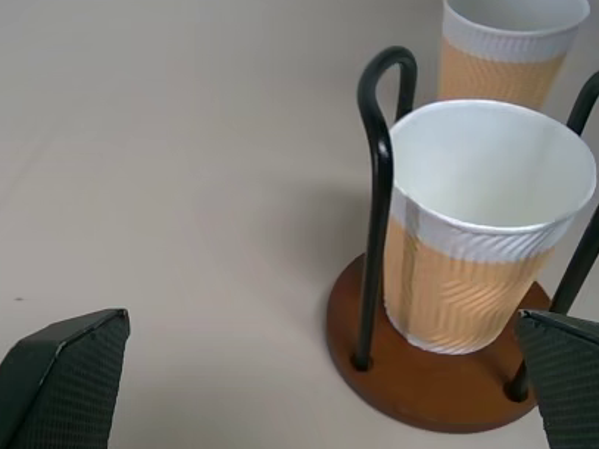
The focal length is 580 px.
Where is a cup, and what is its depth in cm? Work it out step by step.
Pixel: (533, 34)
Endpoints: (443, 32), (570, 44)
Size in pixels = √((570 − 443)² + (44 − 32)²) = 128 px
Actual size ≈ 6.3 cm
Depth = focal length × actual size / size in pixels = 580 × 6.3 / 128 = 28.5 cm
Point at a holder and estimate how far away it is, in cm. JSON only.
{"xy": [474, 392], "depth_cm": 24.1}
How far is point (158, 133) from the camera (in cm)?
38.1
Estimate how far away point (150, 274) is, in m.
0.305
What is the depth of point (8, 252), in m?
0.322
